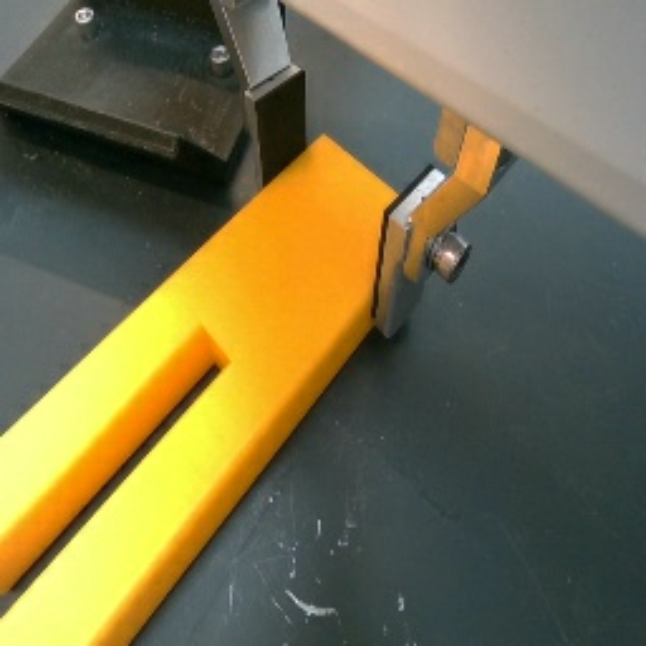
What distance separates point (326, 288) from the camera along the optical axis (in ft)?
0.44

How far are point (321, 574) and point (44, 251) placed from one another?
0.460 ft

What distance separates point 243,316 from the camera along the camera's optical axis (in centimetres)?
13.0

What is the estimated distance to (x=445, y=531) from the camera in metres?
0.12

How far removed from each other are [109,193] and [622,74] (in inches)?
6.87

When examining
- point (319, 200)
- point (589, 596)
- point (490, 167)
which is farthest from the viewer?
point (319, 200)

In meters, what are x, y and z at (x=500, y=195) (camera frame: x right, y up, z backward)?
(0.082, 0.042, -0.173)

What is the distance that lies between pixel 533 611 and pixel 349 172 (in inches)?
4.92

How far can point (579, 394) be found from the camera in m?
0.14

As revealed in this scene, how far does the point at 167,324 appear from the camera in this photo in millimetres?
129

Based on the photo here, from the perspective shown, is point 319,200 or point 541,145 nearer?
point 541,145

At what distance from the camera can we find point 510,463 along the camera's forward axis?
0.417ft

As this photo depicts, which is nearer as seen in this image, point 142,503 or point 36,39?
point 142,503

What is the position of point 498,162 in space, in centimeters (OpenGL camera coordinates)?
(4.3, 2.8, -9.1)

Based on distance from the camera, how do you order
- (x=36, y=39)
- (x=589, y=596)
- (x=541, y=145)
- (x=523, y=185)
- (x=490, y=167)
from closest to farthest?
(x=541, y=145)
(x=490, y=167)
(x=589, y=596)
(x=523, y=185)
(x=36, y=39)

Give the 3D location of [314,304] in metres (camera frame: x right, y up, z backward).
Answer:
(-0.001, 0.005, -0.132)

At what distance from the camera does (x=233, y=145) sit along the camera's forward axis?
0.17 meters

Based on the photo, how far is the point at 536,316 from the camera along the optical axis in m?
0.15

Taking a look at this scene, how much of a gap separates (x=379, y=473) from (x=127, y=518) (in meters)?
0.07

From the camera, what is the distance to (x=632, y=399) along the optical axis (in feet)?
0.45

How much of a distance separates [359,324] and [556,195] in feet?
0.36

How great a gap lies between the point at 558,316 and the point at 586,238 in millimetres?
36
